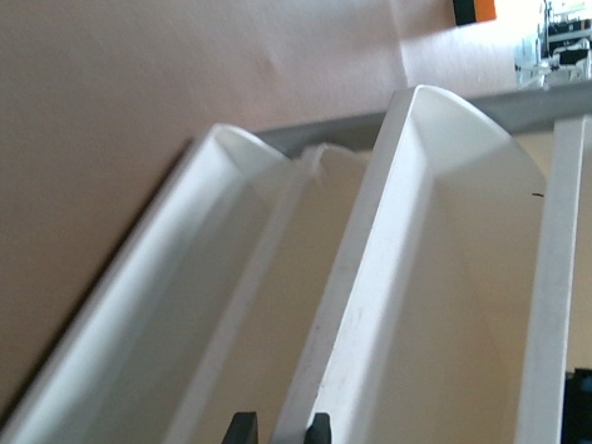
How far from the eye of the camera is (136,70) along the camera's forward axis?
0.287 metres

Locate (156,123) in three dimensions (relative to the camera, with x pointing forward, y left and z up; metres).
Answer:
(0.298, 0.083, 0.058)

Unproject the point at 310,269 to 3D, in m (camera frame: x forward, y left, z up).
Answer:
(0.259, -0.008, -0.025)

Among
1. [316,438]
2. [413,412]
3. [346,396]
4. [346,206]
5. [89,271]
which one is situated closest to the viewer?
[316,438]

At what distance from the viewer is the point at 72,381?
0.224 metres

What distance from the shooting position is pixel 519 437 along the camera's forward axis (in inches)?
5.46

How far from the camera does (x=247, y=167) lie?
12.49 inches

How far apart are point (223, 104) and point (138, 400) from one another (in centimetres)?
20.2

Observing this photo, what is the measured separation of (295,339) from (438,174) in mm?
109

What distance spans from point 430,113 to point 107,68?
0.173 meters

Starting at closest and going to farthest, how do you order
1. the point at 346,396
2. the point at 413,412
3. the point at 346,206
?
the point at 346,396 < the point at 413,412 < the point at 346,206

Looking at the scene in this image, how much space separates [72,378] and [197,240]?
0.341 feet

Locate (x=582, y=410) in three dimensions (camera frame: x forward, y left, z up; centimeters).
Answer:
(17.0, -10.6, -6.9)

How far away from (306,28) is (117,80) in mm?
216

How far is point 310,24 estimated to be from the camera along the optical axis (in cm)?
44.5

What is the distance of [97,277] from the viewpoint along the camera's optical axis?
26.0 cm

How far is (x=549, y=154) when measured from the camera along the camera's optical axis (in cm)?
23.1

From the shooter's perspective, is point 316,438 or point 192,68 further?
point 192,68

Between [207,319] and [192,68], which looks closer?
[207,319]

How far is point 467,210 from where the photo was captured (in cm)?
24.8

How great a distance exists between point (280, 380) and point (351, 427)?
0.208 ft

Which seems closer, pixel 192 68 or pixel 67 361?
pixel 67 361

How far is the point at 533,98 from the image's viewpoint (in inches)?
8.80
